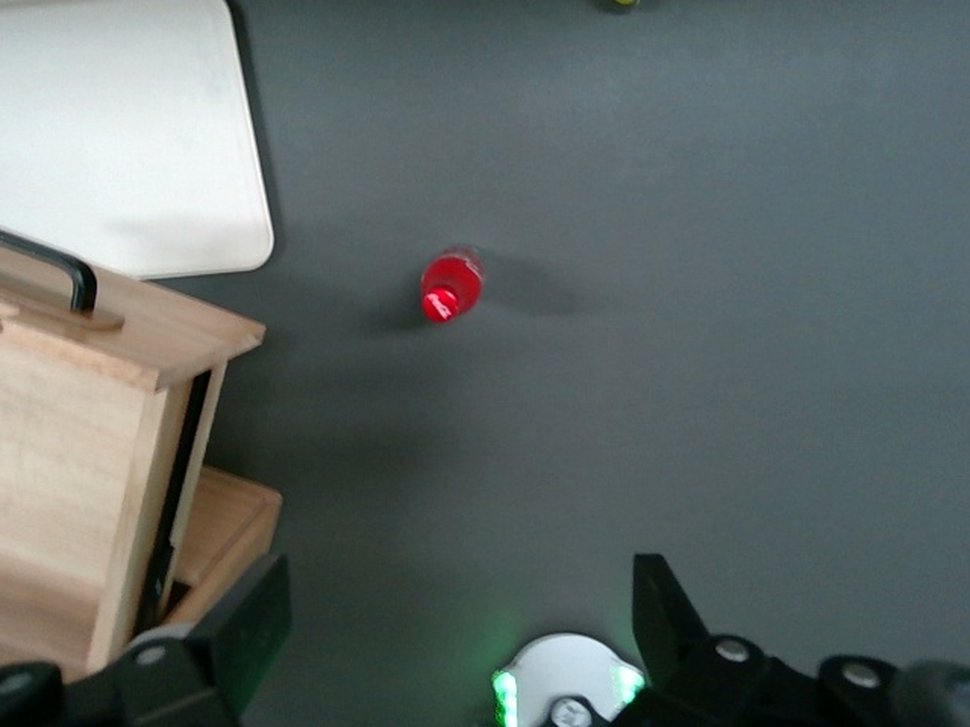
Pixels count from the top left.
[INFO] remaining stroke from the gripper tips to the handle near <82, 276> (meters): 0.22
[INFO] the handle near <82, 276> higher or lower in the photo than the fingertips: higher
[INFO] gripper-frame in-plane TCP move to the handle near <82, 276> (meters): 0.25 to the left, then 0.08 up
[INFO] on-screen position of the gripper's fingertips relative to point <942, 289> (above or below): below
